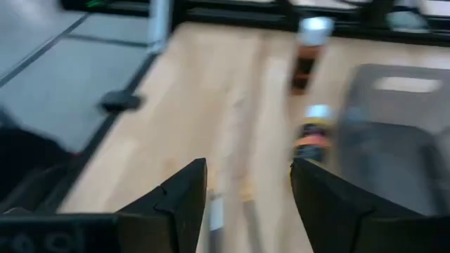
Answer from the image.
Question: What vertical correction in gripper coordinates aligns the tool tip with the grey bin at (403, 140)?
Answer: 5.4 cm down

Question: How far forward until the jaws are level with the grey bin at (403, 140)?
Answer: 15.5 cm

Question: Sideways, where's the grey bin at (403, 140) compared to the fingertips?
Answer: 20.3 cm right

